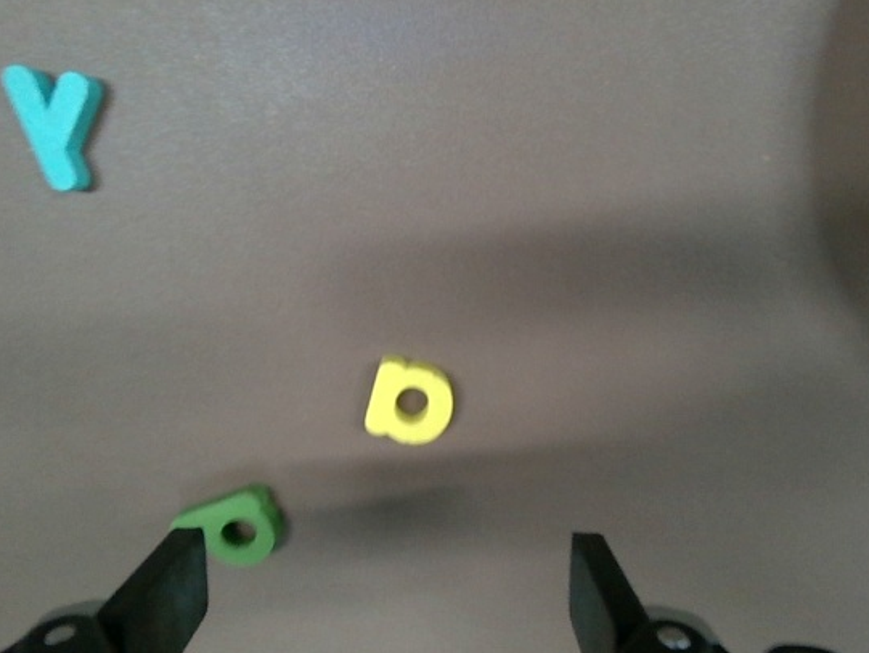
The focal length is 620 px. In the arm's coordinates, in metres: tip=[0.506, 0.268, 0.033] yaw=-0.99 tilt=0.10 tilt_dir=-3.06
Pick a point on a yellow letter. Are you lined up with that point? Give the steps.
Yellow letter: pixel (389, 422)
Where the gripper would land: (405, 480)
Error right in the picture ~ -0.005 m
Error up in the picture ~ 0.022 m
Picture right, in the arm's axes = (cos(yaw), sin(yaw)) = (cos(-0.99), sin(-0.99)) = (0.549, -0.836)
Picture up, in the arm's axes = (-sin(yaw), cos(yaw)) = (0.836, 0.549)
Move = error right * picture right + error up * picture up = -0.005 * (0.549, -0.836) + 0.022 * (0.836, 0.549) = (0.016, 0.016) m
New position = tip + move = (0.506, 0.268) + (0.016, 0.016) = (0.522, 0.284) m
Distance to move = sqrt(0.016**2 + 0.016**2) = 0.023 m
Lined up (within 0.02 m)? 0.023 >= 0.02, so no
